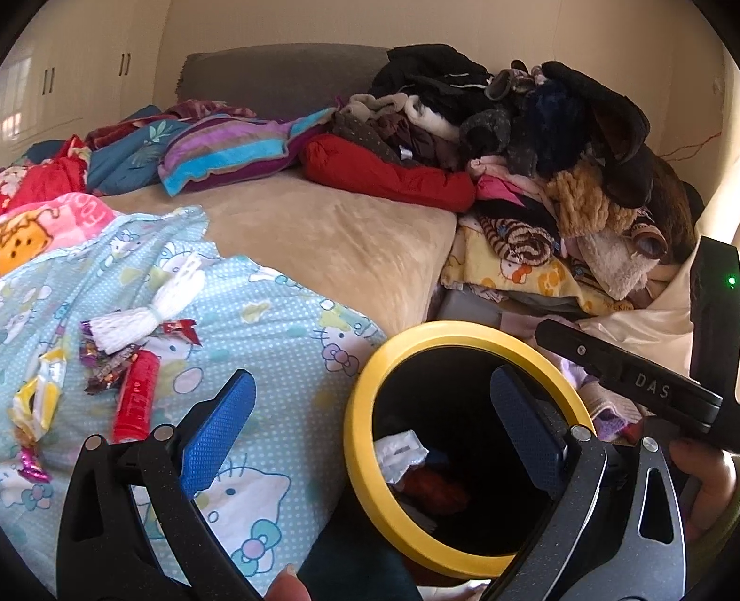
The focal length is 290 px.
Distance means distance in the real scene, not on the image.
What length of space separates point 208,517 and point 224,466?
0.04m

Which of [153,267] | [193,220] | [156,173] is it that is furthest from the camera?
[156,173]

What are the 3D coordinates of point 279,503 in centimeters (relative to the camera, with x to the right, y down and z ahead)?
(-6.7, 15.2, 16.8)

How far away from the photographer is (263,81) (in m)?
1.22

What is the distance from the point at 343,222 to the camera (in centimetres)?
57.0

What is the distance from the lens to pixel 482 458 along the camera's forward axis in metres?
0.36

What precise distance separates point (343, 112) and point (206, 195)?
48.4 centimetres

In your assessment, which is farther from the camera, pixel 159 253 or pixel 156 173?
pixel 156 173

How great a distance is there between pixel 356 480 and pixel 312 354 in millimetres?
139

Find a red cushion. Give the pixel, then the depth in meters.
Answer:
(384, 174), 0.728 meters

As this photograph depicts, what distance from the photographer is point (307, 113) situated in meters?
1.24

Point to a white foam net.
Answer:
[143,314]

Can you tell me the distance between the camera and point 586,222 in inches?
22.93

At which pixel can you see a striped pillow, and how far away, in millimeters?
[228, 155], 598 millimeters

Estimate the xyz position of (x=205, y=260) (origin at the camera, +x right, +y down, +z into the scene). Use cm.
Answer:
(-22.9, -5.5, 35.4)

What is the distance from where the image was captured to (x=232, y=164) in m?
0.61

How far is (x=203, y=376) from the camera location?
0.23m

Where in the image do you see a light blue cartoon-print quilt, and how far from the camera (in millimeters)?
(257, 333), 279 millimeters

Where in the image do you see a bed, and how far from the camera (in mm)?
(332,239), 498 mm

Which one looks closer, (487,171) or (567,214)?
(567,214)

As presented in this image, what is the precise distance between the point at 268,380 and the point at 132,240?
0.37 m

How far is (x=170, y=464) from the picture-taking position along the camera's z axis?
50mm

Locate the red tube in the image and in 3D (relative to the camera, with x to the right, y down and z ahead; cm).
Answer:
(133, 395), at (-18.9, 7.8, 16.5)
